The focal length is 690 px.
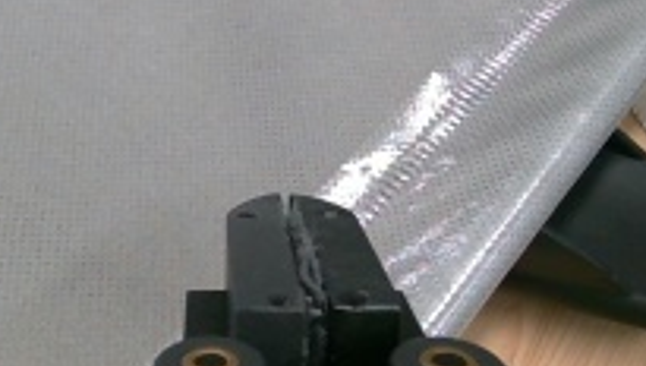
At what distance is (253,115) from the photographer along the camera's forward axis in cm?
17.7

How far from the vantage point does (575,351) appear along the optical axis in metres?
0.340

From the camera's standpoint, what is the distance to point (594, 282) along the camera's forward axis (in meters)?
0.305

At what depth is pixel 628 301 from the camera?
305mm

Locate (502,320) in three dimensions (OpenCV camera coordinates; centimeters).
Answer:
(8.5, 6.7, 34.1)

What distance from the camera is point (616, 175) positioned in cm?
32.2

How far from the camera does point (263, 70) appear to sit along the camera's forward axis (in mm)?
183

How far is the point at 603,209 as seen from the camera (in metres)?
0.310

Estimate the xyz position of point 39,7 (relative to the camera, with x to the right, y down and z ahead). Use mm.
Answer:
(-76, -47, 178)

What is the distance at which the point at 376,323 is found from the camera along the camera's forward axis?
80mm

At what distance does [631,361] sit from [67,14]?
30.1 centimetres

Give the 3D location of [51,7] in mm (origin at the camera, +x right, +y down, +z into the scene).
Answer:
(-72, -47, 179)

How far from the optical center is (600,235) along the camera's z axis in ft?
1.002

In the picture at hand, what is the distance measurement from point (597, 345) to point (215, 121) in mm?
250
